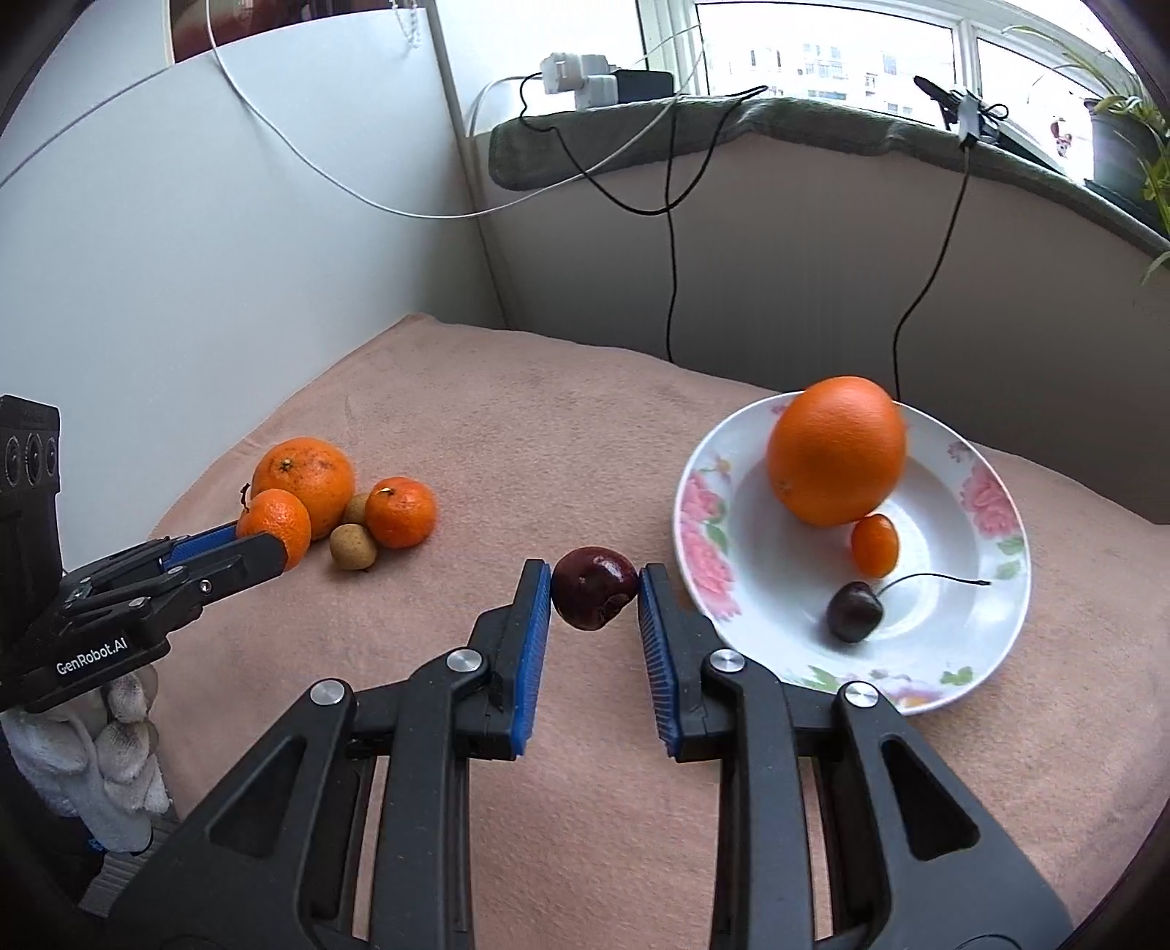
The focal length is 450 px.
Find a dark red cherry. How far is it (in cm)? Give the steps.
Pixel: (595, 598)
Edges: (559, 616), (621, 555)
Apparent span = √((621 - 559)² + (616 - 555)²) = 87 px
Actual span ≈ 2.3 cm
Distance = focal length × actual span / apparent span = 450 × 2.3 / 87 = 11.9 cm
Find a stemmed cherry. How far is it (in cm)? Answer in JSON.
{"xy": [855, 611], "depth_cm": 14.9}
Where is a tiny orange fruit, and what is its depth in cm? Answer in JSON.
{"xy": [875, 544], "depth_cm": 16.5}
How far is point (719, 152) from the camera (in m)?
0.31
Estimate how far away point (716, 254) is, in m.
0.37
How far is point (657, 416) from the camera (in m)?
0.28
